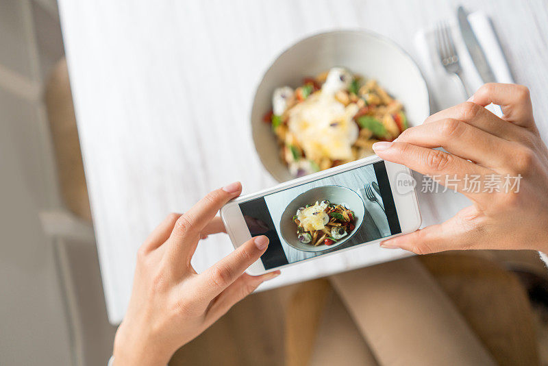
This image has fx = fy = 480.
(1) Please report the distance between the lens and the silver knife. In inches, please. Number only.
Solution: 24.0
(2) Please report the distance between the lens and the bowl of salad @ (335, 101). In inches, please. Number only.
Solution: 23.3
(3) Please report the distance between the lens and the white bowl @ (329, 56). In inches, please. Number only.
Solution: 23.9
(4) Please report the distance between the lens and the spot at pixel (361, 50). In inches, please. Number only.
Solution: 23.2
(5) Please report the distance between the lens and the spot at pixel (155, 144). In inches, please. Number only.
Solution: 26.8
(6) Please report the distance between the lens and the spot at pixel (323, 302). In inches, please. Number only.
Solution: 32.1
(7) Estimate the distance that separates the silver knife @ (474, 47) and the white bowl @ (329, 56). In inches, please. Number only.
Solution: 7.2
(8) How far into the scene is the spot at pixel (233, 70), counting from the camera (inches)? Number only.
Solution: 26.5
